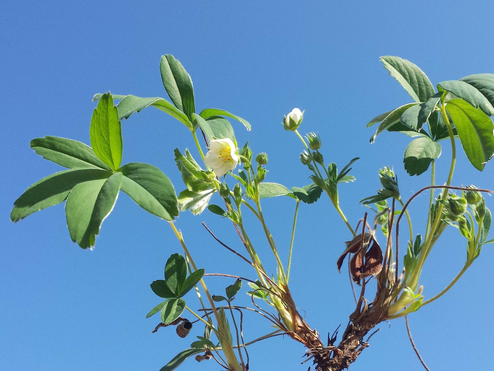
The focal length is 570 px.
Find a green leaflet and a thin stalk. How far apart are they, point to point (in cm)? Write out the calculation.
Green leaflet: pixel (53, 190), depth ~ 20.3 cm
Thin stalk: pixel (444, 193), depth ~ 24.8 cm
Gap in the image plane ~ 15.1 cm
Depth gap = 24.8 - 20.3 = 4.5 cm
Straight-line distance = sqrt(gap in the image plane**2 + depth gap**2) = sqrt(15.1**2 + 4.5**2) = 15.8 cm
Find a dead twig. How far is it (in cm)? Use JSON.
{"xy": [424, 365], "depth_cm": 25.3}
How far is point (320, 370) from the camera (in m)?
0.256
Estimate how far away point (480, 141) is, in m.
0.224
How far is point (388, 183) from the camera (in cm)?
24.9
